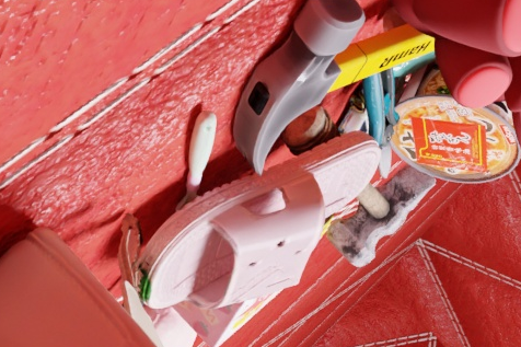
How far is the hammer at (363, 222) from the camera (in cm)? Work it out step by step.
Edges: (289, 124), (399, 228)
True size parallel to the image plane ~ 13.8 cm
Size in pixels = sqrt((399 - 289)**2 + (228 - 124)**2) = 151 px
Focal length ~ 1000 px
Depth = focal length * true size / size in pixels = 1000 * 13.8 / 151 = 91.4 cm
